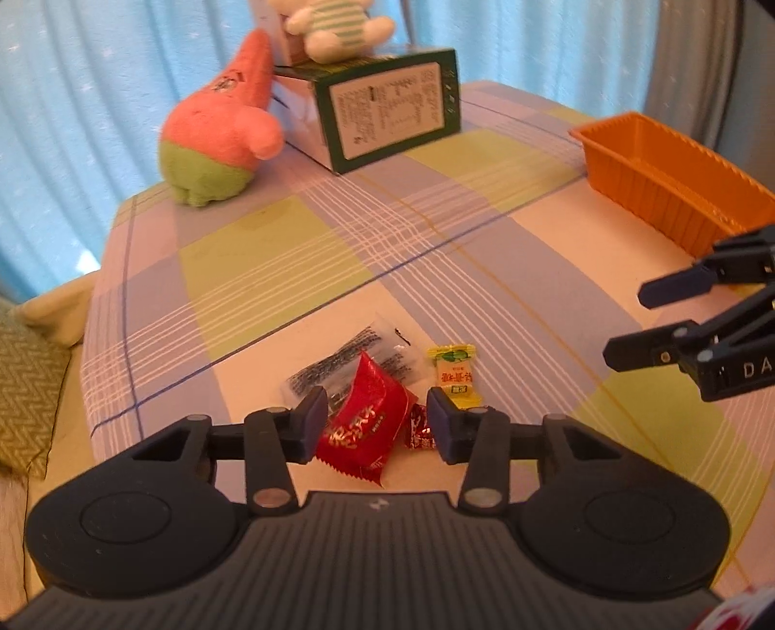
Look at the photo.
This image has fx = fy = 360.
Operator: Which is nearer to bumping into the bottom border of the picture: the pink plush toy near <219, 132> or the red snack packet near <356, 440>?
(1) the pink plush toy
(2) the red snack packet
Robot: 2
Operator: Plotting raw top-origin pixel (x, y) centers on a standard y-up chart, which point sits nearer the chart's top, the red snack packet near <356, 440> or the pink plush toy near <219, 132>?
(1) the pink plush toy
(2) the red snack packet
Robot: 2
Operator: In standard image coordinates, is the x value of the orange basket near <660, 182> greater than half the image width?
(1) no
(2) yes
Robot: 2
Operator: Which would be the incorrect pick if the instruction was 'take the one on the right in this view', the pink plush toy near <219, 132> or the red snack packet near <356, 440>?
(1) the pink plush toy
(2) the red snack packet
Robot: 1
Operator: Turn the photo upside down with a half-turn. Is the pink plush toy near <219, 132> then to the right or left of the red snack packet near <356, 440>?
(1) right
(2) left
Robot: 1
